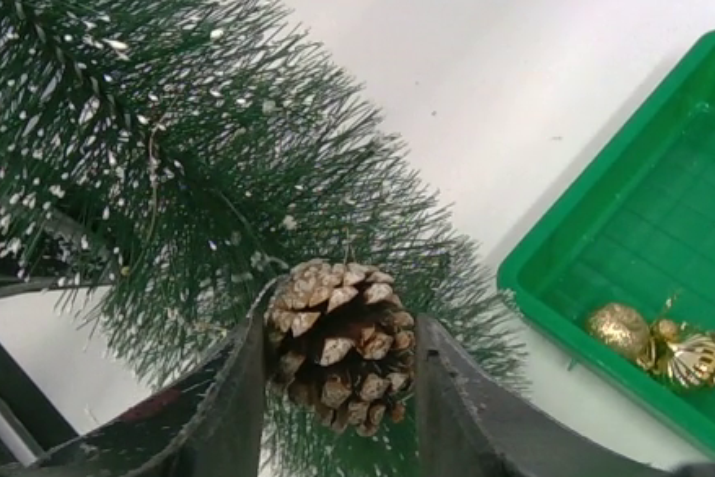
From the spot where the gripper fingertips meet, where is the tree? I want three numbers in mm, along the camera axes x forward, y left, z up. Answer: -15, 47, 56
